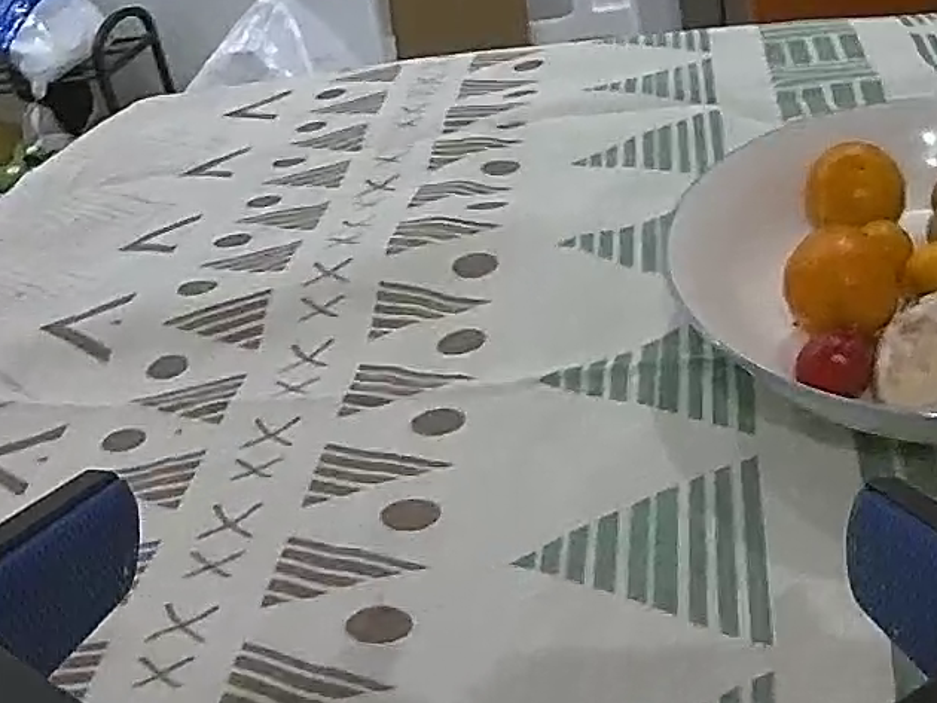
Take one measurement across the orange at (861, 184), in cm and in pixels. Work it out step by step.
Actual span ≈ 3.8 cm
Opposite edges: (806, 184), (905, 184)
Apparent span = 905 - 806 = 99 px
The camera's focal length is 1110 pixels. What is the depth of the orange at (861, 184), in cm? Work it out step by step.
Depth = focal length × actual span / apparent span = 1110 × 3.8 / 99 = 42.6 cm
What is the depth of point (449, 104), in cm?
63.0
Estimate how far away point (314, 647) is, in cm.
29.4
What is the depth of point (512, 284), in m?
0.443
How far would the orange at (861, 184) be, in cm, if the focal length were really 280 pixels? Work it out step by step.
Depth = focal length × actual span / apparent span = 280 × 3.8 / 99 = 10.7 cm
